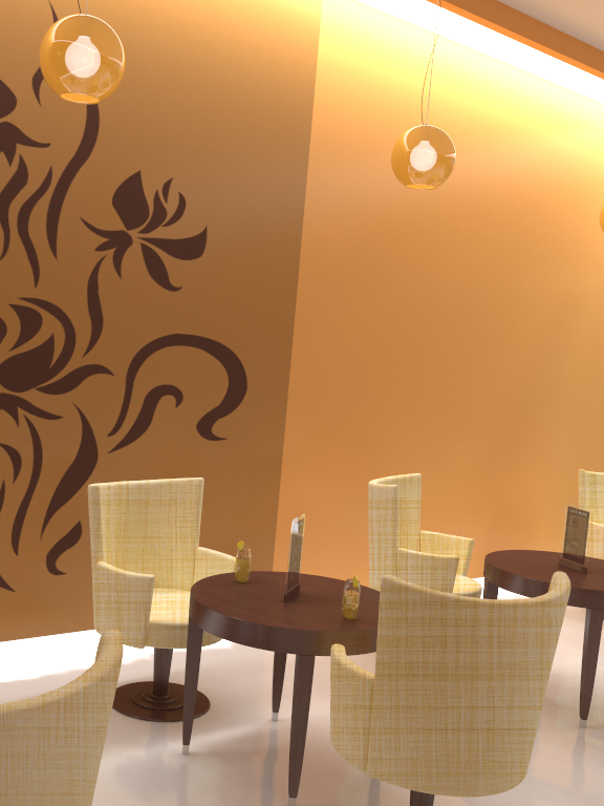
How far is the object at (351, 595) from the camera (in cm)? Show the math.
Opposite edges: (353, 576), (348, 619)
Actual span ≈ 16.7 cm
Span in pixels = √((353 - 348)² + (619 - 576)²) = 43 px
Focal length ≈ 930 px
Distance from the camera = focal length · actual span / span in pixels = 930 · 16.7 / 43 = 361.2 cm
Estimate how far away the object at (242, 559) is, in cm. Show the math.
Opposite edges: (244, 542), (239, 582)
Actual span ≈ 17.4 cm
Span in pixels = √((244 - 239)² + (582 - 542)²) = 40 px
Distance from the camera = focal length · actual span / span in pixels = 930 · 17.4 / 40 = 404.5 cm
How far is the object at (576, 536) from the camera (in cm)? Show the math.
Opposite edges: (582, 509), (572, 569)
Actual span ≈ 31.6 cm
Span in pixels = √((582 - 572)² + (569 - 509)²) = 61 px
Distance from the camera = focal length · actual span / span in pixels = 930 · 31.6 / 61 = 481.8 cm
